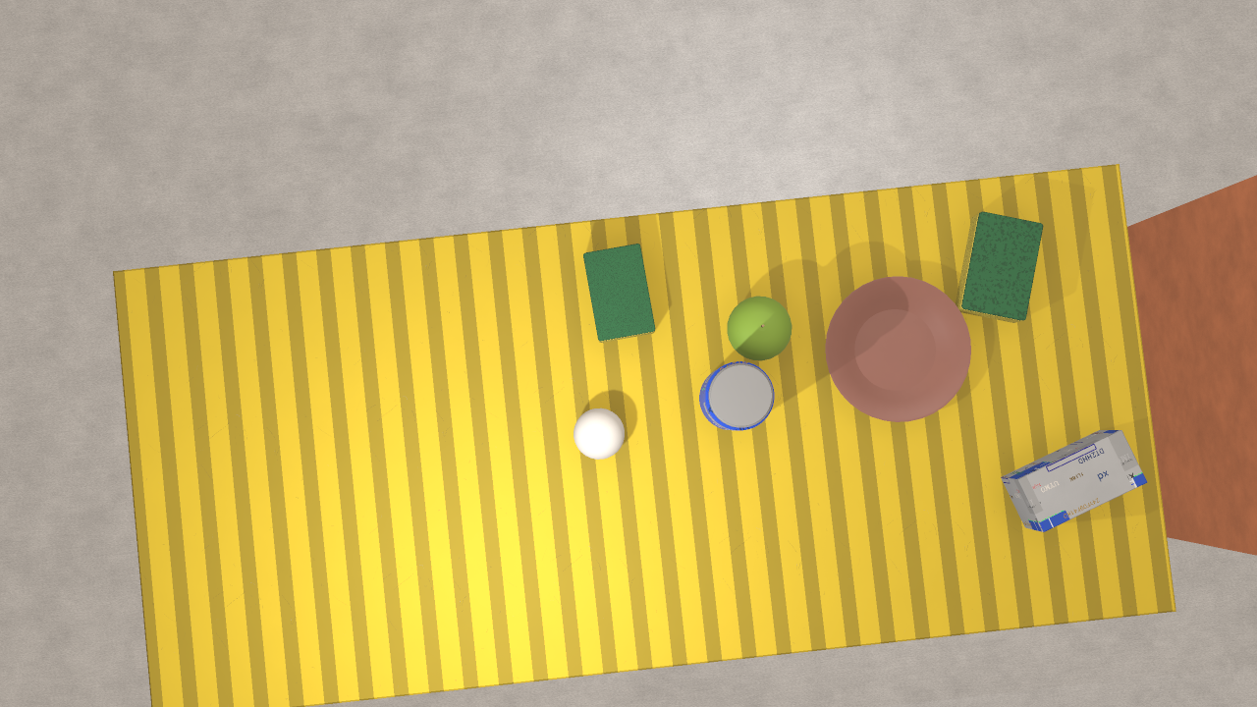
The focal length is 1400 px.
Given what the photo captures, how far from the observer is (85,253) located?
8.116 ft

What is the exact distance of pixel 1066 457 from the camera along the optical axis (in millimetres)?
1511

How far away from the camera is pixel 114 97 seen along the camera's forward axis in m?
2.489

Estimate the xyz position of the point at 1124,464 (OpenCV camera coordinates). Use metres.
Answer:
(0.534, 0.120, 1.511)

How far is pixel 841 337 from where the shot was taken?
1576 millimetres

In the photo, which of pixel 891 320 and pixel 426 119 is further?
pixel 426 119

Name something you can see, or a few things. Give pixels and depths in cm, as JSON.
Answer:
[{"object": "ball", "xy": [599, 433], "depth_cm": 152.6}, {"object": "sponge", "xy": [619, 293], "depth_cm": 155.3}]

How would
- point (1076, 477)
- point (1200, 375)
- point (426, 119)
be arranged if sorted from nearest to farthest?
point (1076, 477) < point (1200, 375) < point (426, 119)

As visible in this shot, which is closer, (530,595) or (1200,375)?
(530,595)

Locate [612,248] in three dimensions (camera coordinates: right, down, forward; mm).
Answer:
(-18, -116, 1556)

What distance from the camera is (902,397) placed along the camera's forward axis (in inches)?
62.12

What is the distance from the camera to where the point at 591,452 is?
1.535m

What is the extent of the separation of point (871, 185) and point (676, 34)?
43.8cm

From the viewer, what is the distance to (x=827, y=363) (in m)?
1.566

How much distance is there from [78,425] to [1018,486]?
5.488 ft

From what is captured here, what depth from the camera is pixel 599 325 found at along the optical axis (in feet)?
5.089

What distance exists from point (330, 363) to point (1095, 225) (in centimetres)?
88.2

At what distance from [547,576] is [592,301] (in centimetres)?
31.2
